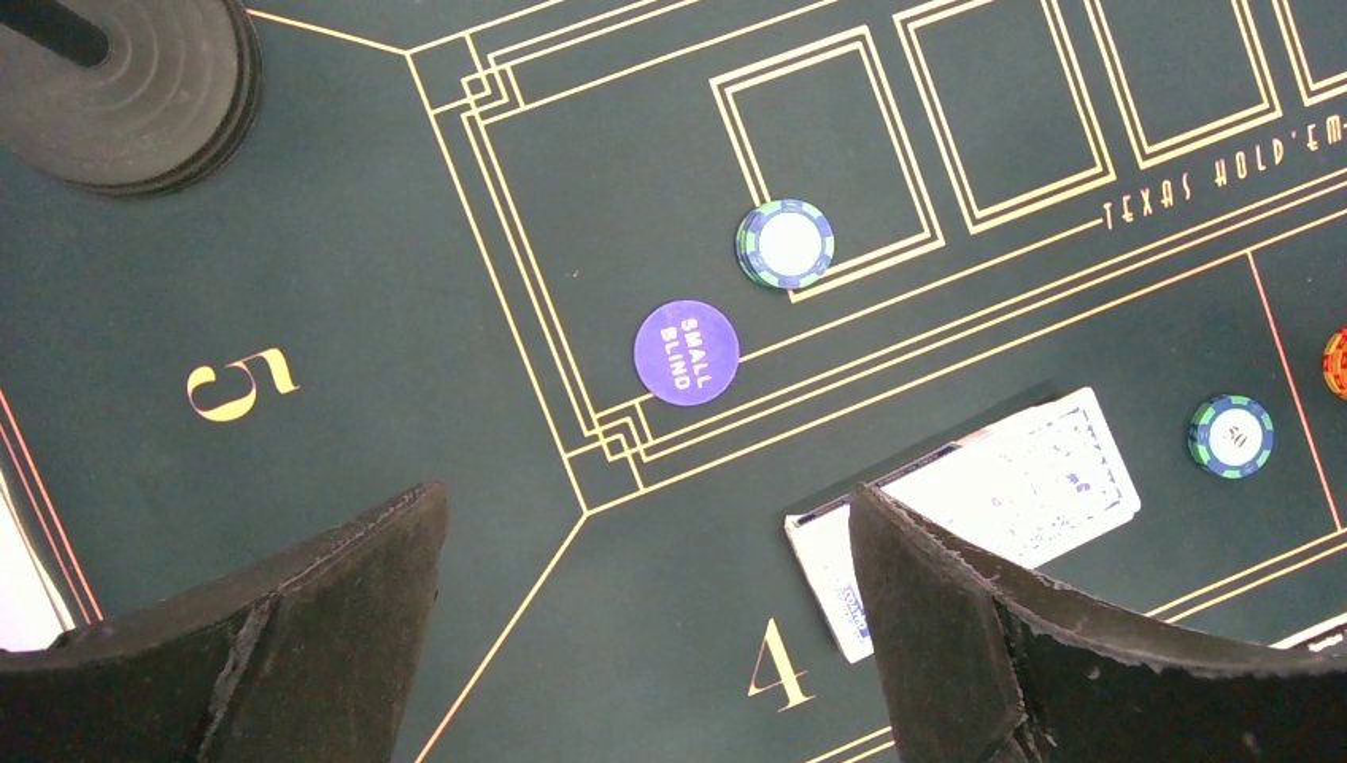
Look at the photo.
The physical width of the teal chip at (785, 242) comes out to 44 millimetres.
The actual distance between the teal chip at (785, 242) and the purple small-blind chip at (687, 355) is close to 66 millimetres.
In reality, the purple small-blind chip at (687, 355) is 47 millimetres wide.
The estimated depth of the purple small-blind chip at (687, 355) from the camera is 308 millimetres.
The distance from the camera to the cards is 307 millimetres.
